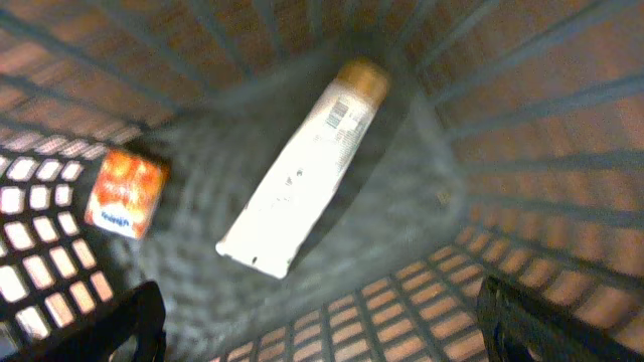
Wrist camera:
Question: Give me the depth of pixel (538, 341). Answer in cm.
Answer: Roughly 6.8 cm

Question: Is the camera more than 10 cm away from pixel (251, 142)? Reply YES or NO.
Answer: YES

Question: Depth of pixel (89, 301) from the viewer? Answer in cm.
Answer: Roughly 29.0 cm

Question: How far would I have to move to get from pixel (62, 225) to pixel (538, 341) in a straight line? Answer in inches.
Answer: Roughly 14.6 in

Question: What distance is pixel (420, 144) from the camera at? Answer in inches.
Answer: Roughly 12.9 in

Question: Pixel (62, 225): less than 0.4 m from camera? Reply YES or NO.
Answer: YES

